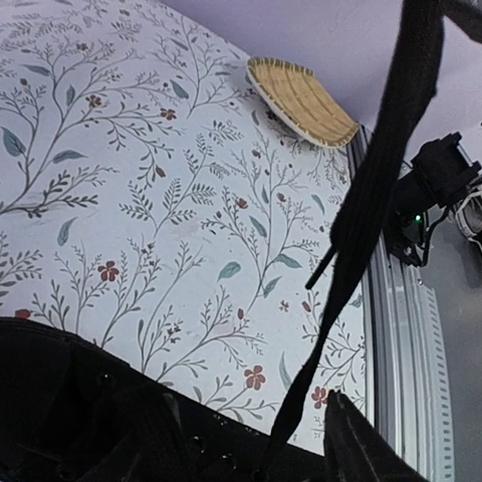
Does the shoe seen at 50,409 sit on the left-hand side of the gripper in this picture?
Yes

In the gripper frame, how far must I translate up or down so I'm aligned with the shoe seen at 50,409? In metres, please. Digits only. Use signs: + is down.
0.026

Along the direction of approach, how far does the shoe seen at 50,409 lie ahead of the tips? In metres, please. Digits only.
0.008

